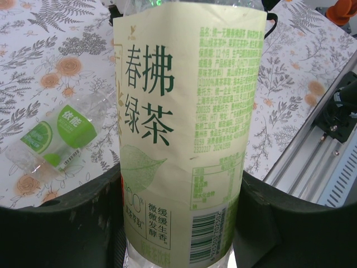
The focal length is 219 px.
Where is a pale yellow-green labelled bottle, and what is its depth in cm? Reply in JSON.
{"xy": [184, 112], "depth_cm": 6.7}
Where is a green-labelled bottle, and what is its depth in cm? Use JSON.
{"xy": [53, 142], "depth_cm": 27.3}
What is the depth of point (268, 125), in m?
0.414
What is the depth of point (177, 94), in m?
0.065
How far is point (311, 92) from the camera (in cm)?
47.1
